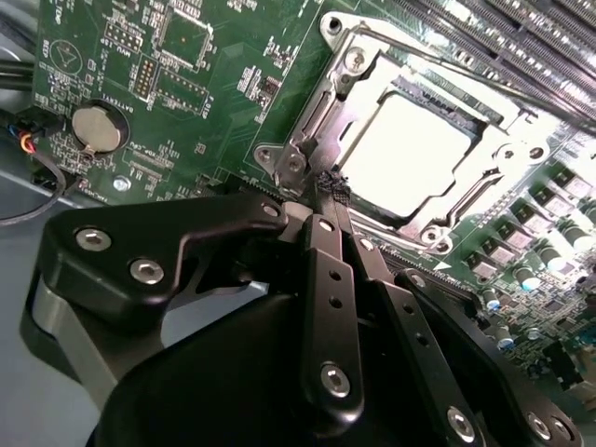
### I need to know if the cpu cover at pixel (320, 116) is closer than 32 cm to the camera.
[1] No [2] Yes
2

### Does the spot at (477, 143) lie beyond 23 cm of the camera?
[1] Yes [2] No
2

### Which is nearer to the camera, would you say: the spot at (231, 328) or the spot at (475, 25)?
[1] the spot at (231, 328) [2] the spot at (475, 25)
1

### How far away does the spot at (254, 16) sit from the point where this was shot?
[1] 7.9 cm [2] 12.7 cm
2

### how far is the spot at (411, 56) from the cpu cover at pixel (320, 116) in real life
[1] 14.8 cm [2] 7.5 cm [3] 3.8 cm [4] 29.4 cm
3

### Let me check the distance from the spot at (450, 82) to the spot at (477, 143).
2.6 cm

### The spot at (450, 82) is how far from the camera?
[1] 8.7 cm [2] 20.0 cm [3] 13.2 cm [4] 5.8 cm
3

